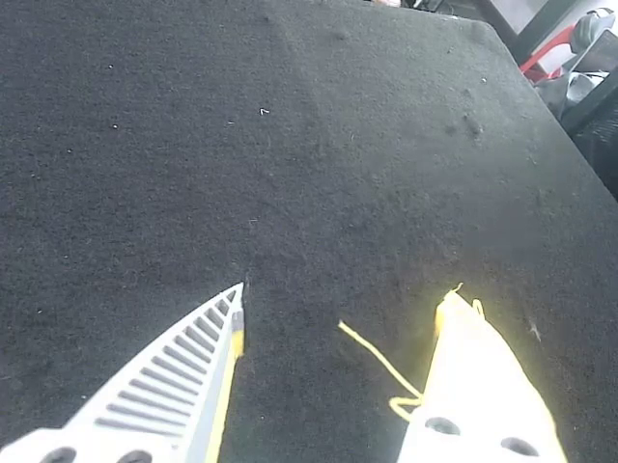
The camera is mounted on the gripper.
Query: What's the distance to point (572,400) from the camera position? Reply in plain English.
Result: Somewhere near 27.8 cm.
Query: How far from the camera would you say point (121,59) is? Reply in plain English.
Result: About 28.3 cm from the camera.
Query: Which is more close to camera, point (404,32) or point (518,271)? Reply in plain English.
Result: Pretty sure it's point (518,271).
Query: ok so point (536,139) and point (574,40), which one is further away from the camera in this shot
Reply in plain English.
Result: Farther: point (574,40)
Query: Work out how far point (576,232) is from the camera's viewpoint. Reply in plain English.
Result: Maybe 37.3 cm.
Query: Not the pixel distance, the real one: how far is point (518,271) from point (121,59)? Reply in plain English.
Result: The distance is about 30.9 cm.
